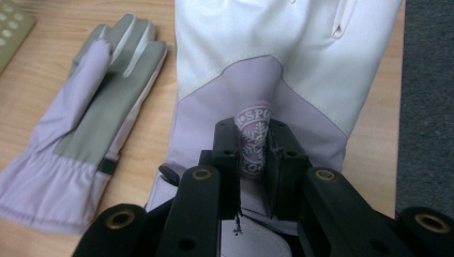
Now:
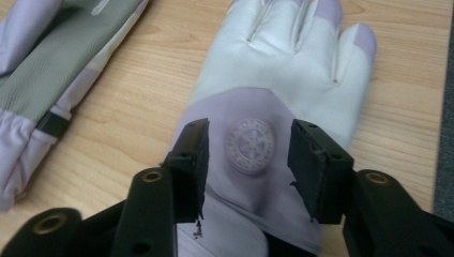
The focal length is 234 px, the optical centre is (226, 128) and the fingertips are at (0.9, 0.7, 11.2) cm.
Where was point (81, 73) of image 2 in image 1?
[123, 124]
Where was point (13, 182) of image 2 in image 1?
[89, 212]
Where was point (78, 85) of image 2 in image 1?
[122, 133]
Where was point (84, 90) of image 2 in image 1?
[125, 136]
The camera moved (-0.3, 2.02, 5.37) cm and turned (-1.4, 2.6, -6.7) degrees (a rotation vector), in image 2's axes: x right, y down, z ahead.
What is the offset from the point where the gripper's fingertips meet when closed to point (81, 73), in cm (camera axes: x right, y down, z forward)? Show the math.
Same point in image 1: (123, 124)
Lens distortion: small
Corrected for the turn = (123, 124) rotated by (1.4, -2.6, 6.7) degrees = (111, 105)
Parallax in y = 105 - 73 = 32 px
Pixels from centre = 105 - 128 = -23 px
Depth = (focal length · move down - pixels from centre · move ahead) / parallax = (234 · 2.02 - (-23) · 5.37) / 32 = (472.68 - (-123.51)) / 32 = 596.19 / 32 = 18.6 cm
Right of the camera = (x - centre x) · depth / focal length = (81 - 226) · 18.6 / 234 = -11.5 cm
Down from the camera = (y - centre y) · depth / focal length = (73 - 128) · 18.6 / 234 = -4.4 cm
From the fingertips = (right, down, depth) - fingertips = (-11.5, -4.4, 18.6) - (0.9, 0.7, 11.2) = (-12.4, -5.1, 7.4) cm
Would closing now pinch that exact spot? no
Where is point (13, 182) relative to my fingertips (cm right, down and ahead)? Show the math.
Same point in image 1: (89, 212)
Lens distortion: small
Corrected for the turn = (89, 212) rotated by (1.4, -2.6, 6.7) degrees = (67, 190)
Parallax in x = 67 - 13 = 54 px
Pixels from centre = 67 - 226 = -159 px
Depth = (focal length · move right - pixels from centre · move ahead) / parallax = (234 · (-0.3) - (-159) · 5.37) / 54 = (-70.2 - (-853.83)) / 54 = 783.63 / 54 = 14.5 cm
Right of the camera ≈ -13.4 cm
Down from the camera ≈ 3.4 cm
From the fingertips = (right, down, depth) - fingertips = (-13.4, 3.4, 14.5) - (0.9, 0.7, 11.2) = (-14.3, 2.7, 3.3) cm
Would closing now pinch that exact spot? no
